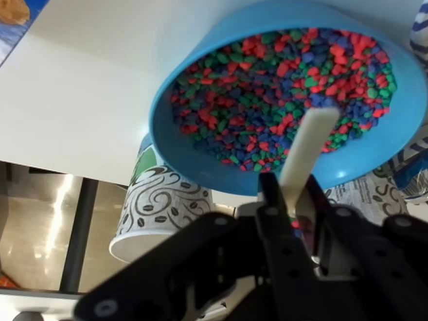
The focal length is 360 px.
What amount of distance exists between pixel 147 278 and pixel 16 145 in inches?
12.65

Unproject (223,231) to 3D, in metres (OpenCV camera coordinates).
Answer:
(0.003, 0.023, 0.114)

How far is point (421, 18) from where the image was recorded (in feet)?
0.645

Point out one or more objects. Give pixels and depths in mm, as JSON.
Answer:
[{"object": "pale spoon", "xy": [310, 139], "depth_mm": 137}]

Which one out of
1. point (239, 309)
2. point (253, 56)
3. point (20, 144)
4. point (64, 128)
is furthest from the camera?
point (20, 144)

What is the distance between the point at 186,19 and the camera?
0.236 meters

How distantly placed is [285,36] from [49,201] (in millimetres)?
2213

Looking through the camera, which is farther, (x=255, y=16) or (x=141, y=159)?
(x=141, y=159)

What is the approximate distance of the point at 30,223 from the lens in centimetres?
241.9

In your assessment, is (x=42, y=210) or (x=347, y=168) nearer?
(x=347, y=168)

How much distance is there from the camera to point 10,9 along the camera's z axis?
0.184 metres

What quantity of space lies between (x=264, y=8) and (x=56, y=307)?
1.101 meters

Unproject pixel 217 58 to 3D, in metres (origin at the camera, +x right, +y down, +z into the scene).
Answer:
(0.003, -0.062, 0.217)

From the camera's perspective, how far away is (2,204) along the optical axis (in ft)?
6.340

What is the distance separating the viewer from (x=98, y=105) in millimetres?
307

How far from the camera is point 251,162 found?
0.302 metres

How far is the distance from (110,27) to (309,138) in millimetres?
169

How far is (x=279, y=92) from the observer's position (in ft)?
0.844
